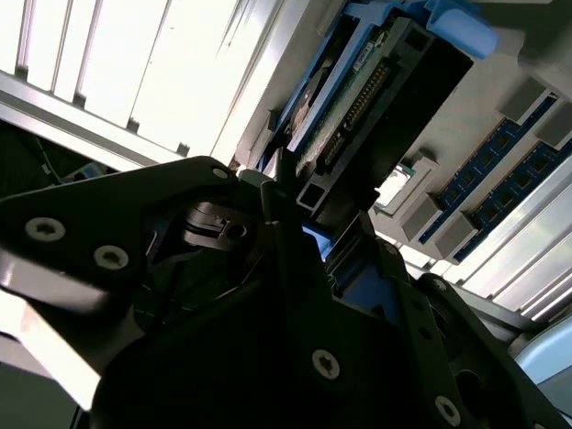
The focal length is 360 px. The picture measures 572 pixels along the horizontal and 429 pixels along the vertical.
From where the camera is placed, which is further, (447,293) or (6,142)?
(6,142)

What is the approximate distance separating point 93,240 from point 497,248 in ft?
1.13

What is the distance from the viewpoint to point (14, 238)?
0.06 m

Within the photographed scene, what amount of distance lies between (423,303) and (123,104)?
0.25m

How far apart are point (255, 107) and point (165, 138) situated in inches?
2.89

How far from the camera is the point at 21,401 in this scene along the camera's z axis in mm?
1421

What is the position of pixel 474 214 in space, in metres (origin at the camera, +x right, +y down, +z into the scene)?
(0.152, 0.000, 0.292)

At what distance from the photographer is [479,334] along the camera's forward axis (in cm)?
10.4

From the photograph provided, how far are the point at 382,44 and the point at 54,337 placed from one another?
0.12 meters

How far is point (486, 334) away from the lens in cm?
10.6

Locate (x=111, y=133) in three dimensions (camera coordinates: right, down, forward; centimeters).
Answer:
(-13.1, -6.1, 27.1)

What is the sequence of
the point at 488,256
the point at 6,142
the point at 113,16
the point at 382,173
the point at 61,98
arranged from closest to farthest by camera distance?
the point at 382,173 < the point at 113,16 < the point at 61,98 < the point at 488,256 < the point at 6,142

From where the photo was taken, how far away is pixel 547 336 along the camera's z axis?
1.120 ft

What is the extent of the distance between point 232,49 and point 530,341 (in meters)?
0.38

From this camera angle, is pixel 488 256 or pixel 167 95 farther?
pixel 488 256

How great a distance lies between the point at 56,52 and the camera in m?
0.24

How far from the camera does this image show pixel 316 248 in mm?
97

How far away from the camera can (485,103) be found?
9.88 inches

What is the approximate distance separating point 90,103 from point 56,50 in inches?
1.48

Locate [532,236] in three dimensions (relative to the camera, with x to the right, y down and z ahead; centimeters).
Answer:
(21.7, 1.9, 31.8)

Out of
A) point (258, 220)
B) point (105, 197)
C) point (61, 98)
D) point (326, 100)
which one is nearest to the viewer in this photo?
point (105, 197)

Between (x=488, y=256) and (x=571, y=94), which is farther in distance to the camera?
(x=488, y=256)

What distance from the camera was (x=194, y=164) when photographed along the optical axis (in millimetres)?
108
